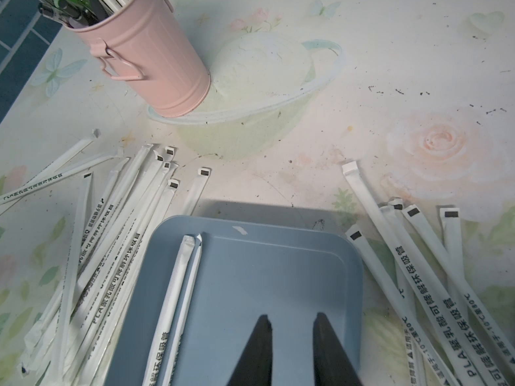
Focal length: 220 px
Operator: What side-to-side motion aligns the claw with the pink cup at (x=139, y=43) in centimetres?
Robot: left 14.9 cm
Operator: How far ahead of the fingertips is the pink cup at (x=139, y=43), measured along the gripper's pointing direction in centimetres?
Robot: 19.8 cm
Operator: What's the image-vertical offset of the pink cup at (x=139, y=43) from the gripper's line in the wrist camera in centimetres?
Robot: up 11.6 cm
